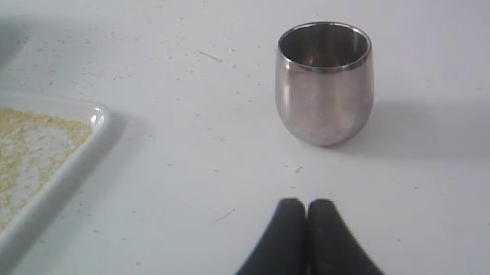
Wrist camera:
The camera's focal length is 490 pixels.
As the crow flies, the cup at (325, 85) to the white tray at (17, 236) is 21.1cm.
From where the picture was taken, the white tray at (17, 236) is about 29.9cm away.
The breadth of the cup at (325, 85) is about 6.9cm.
